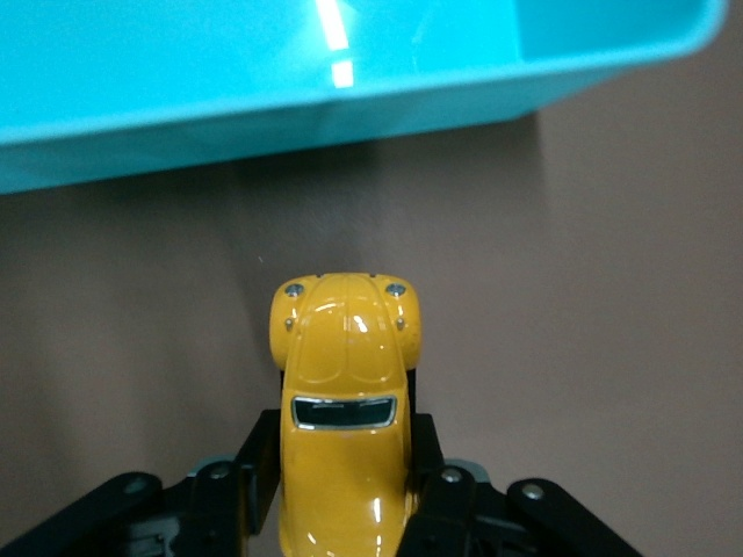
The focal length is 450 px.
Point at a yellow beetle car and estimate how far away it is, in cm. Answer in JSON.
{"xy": [344, 327], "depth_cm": 13.5}
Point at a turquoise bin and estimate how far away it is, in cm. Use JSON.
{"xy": [117, 87], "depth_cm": 20.1}
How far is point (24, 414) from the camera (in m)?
0.21
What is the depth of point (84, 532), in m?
0.09
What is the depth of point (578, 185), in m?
0.23
